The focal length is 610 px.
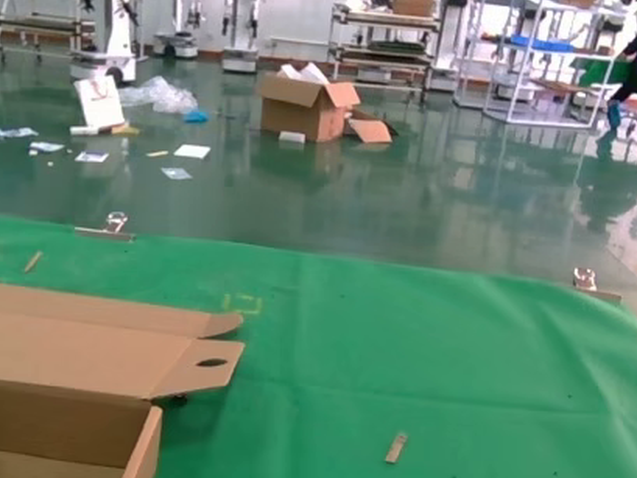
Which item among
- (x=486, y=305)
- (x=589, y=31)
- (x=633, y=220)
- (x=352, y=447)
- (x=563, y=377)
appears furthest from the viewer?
(x=589, y=31)

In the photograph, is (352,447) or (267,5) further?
(267,5)

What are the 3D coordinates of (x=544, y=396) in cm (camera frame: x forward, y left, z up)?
(52.9, -19.3, -13.5)

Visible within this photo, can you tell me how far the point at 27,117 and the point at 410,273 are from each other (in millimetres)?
3984

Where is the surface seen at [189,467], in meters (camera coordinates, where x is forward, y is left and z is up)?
(0.399, 0.087, -0.154)

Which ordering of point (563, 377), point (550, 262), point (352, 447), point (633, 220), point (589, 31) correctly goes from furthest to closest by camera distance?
point (589, 31), point (633, 220), point (550, 262), point (563, 377), point (352, 447)

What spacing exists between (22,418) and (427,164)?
3887mm

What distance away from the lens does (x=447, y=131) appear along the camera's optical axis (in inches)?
191.62

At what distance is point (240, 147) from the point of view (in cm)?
399.1

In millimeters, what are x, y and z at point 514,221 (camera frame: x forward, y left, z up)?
(3360, -1049, 89)

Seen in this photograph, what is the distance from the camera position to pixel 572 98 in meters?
5.471

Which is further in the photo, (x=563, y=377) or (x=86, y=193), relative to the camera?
(x=86, y=193)

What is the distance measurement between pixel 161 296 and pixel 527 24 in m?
5.400

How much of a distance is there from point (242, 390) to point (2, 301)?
0.842 ft

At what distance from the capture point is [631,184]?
13.743 ft

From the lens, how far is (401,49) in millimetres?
5878

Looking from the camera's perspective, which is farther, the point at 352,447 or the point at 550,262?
the point at 550,262

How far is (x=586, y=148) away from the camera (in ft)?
15.861

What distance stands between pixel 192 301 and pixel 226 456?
226 millimetres

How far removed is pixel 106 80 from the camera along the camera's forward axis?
3.951m

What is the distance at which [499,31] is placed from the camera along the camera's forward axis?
18.569 ft

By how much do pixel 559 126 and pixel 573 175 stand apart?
1.117 metres

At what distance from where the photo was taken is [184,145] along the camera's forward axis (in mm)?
3882
